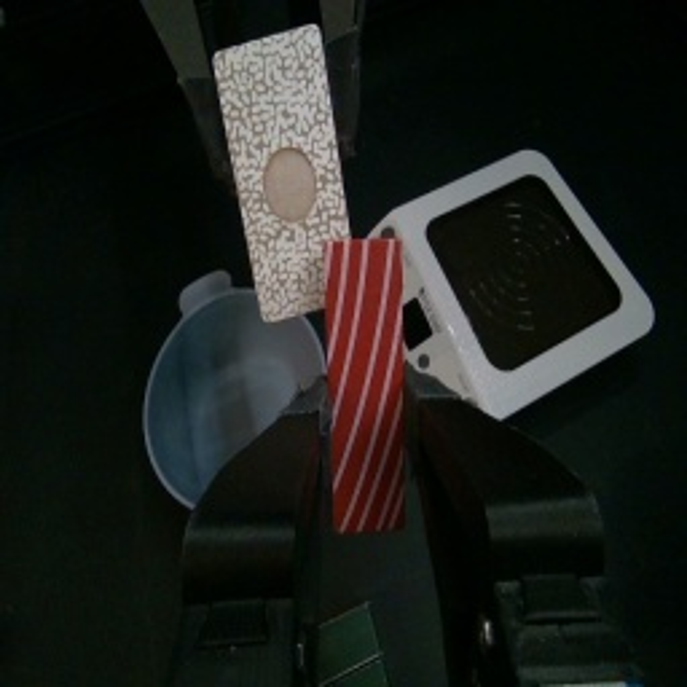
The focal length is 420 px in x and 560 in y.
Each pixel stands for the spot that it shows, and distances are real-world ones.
Prompt: If I drew a straight line from pixel (x=205, y=468) to pixel (x=312, y=291), how long would it be?
Response: 0.197 meters.

Prompt: Tell me the distance from the viewpoint to pixel (x=318, y=245).
Response: 0.136 meters.

Prompt: the depth at pixel (x=272, y=156)?
Response: 0.132 meters.

Prompt: Pixel (x=352, y=605) — depth?
Response: 0.271 meters.

Prompt: Checking: how far is pixel (x=250, y=132) from my camera right now?
Response: 0.132 meters.

Prompt: Work out whether pixel (x=181, y=414) or pixel (x=312, y=291) is the more distant one.
Response: Pixel (x=181, y=414).

Prompt: What's the depth of pixel (x=205, y=468) in this frame?
Response: 0.295 meters.

